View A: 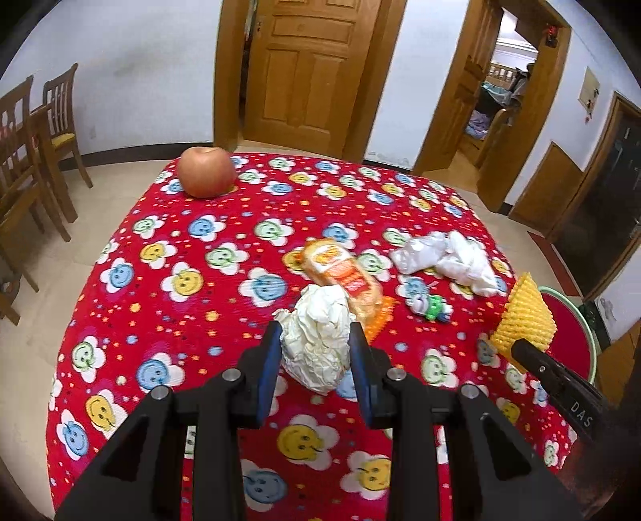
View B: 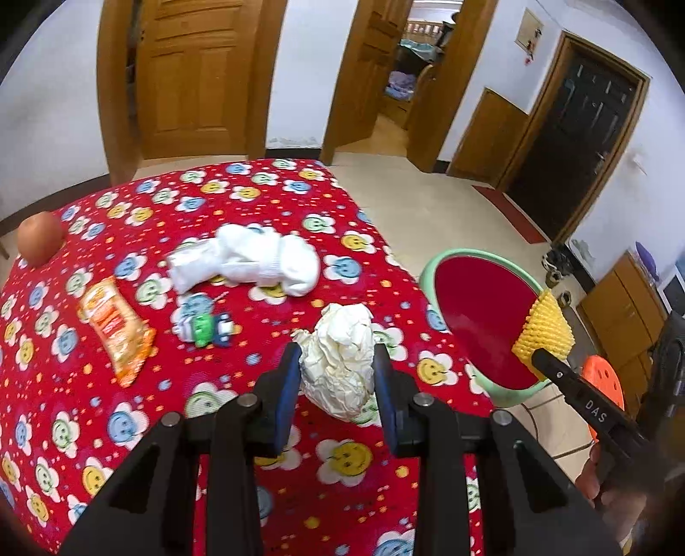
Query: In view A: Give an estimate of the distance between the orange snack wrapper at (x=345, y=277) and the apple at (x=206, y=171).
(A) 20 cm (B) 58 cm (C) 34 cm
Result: A
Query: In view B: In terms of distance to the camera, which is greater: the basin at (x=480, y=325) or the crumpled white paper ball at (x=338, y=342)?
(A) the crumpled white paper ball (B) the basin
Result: B
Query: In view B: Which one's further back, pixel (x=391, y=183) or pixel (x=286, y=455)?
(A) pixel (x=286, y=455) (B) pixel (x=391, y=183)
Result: B
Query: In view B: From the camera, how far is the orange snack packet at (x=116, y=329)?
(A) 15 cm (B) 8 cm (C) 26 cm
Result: A
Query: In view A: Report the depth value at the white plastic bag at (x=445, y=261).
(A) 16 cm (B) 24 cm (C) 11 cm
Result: B
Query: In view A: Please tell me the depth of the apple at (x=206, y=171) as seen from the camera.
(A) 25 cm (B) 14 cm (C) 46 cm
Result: A
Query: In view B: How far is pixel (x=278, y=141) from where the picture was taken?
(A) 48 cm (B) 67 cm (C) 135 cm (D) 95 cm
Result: C
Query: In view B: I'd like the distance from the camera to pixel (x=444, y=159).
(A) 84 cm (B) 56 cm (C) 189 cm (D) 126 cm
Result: C
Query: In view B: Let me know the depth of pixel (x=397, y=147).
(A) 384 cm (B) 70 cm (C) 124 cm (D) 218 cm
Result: D
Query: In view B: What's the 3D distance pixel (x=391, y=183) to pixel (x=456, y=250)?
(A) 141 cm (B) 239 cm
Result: A
